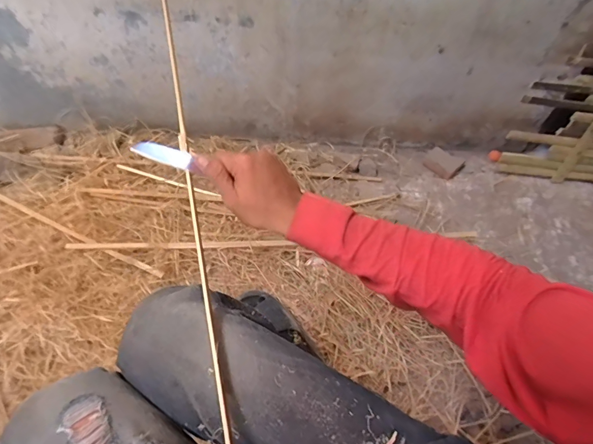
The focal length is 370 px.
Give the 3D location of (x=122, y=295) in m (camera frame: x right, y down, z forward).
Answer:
(-0.426, 0.180, 0.921)

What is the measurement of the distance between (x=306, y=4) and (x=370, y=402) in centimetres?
85.1

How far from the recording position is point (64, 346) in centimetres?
83.7

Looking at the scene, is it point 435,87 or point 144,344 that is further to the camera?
point 435,87

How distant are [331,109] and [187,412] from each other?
955mm

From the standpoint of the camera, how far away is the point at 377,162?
119.0 centimetres

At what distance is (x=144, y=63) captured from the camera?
1011mm

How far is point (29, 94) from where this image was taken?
3.678ft

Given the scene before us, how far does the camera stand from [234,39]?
953 mm

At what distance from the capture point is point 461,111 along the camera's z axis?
1107 millimetres

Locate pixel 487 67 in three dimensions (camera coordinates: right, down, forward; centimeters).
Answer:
(50.6, -41.0, 98.5)

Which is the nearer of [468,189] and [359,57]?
[359,57]

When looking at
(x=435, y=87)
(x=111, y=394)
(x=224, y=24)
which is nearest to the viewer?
(x=111, y=394)

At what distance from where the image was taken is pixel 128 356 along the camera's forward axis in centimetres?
37.0

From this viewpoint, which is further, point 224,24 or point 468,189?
point 468,189

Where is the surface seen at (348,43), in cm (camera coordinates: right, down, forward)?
(13.3, -45.9, 95.9)

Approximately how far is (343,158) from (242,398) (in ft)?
2.907

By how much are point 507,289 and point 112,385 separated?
1.306ft

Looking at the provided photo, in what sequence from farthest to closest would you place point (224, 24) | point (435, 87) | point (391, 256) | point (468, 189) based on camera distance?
1. point (468, 189)
2. point (435, 87)
3. point (224, 24)
4. point (391, 256)

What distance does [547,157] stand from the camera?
1108 millimetres

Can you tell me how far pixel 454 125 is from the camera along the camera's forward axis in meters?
1.150

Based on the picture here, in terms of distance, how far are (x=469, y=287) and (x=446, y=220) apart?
2.407 feet

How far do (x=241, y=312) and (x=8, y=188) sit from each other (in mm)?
932
